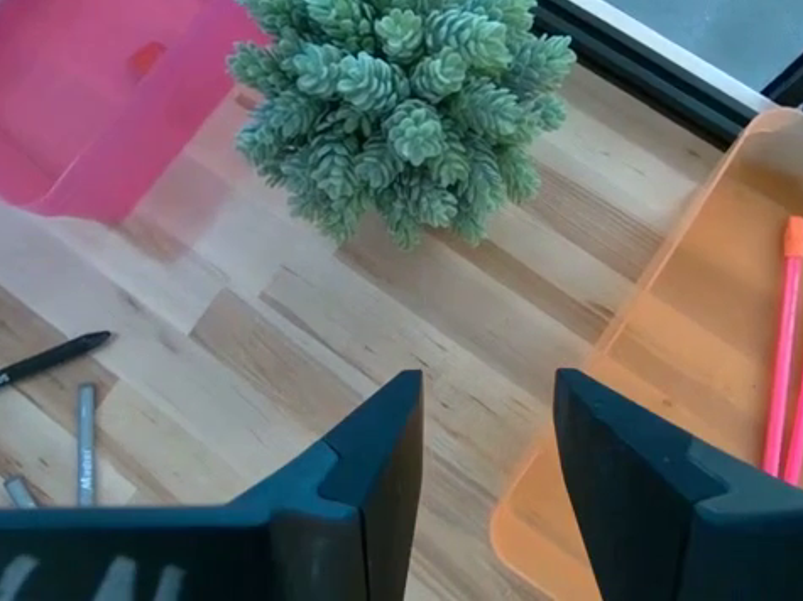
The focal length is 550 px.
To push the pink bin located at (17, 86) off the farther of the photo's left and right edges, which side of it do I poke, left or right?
left
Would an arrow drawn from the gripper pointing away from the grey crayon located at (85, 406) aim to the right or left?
right
